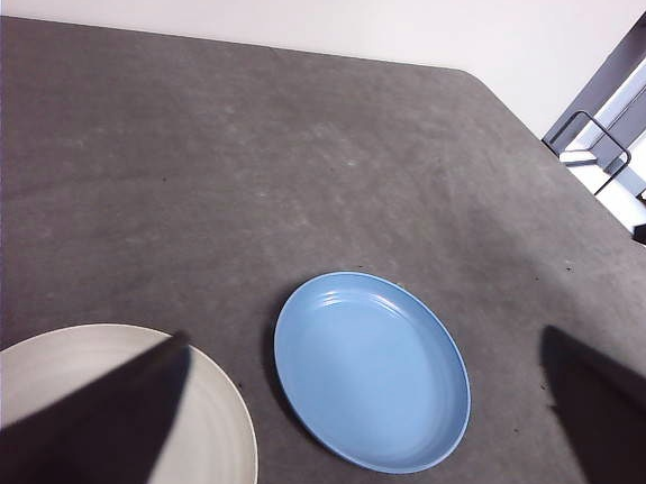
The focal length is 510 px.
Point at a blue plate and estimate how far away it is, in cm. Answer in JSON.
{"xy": [372, 371], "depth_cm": 48.3}
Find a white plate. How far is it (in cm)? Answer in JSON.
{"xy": [214, 426], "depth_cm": 38.5}
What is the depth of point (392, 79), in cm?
98.7
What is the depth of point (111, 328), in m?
0.39
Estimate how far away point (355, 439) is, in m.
0.43
